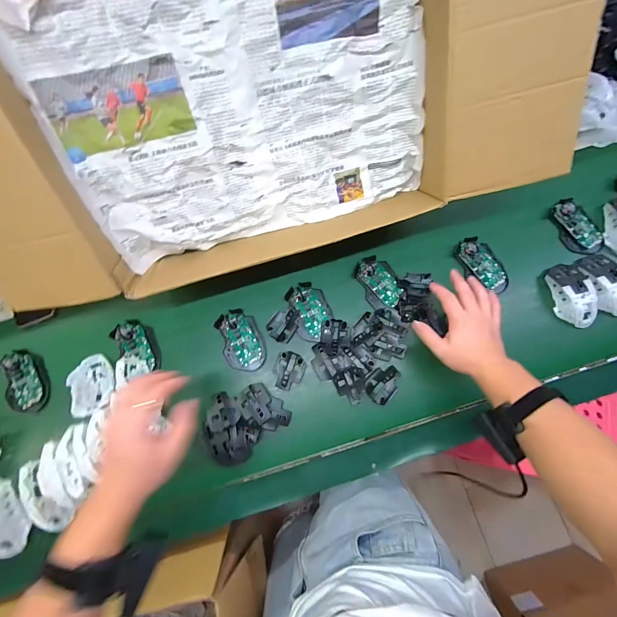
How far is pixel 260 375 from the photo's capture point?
55.9 centimetres

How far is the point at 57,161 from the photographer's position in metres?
0.389

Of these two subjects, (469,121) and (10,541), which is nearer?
(469,121)

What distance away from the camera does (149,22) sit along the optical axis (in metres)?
0.365

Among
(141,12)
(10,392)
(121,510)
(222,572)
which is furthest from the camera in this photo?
(10,392)

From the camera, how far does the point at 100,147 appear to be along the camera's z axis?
1.415ft

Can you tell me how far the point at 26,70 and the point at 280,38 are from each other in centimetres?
30.3

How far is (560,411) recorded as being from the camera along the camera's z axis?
34.8cm

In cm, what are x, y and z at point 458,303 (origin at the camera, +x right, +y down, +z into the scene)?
(22.9, -0.8, 47.6)

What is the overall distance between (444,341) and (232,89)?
46.0 cm

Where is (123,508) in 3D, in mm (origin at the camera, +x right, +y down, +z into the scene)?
(-183, 198, 310)

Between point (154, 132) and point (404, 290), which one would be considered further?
point (404, 290)

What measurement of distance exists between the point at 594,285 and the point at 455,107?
1.318 feet

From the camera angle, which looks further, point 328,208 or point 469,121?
point 328,208

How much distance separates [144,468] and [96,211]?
354 millimetres

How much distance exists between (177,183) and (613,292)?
742 millimetres

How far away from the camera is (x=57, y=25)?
351 millimetres

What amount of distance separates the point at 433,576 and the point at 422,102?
2.101 feet

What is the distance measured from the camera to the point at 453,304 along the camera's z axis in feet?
1.551

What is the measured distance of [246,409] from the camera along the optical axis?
532mm

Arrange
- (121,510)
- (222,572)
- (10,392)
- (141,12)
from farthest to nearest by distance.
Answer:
(10,392) → (222,572) → (141,12) → (121,510)

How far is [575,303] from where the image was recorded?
540mm

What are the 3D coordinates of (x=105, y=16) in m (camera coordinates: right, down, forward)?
(-0.232, -0.335, 0.358)
